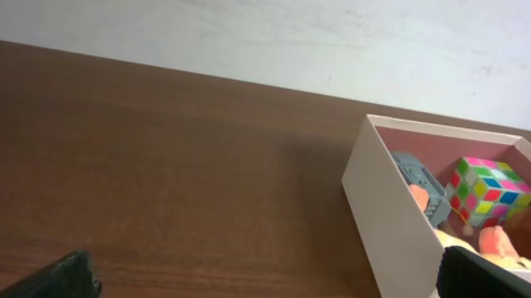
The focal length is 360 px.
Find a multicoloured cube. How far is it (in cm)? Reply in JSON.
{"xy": [488, 193], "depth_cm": 37.3}
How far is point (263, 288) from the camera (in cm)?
28.4
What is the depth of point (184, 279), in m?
0.278
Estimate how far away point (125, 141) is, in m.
0.411
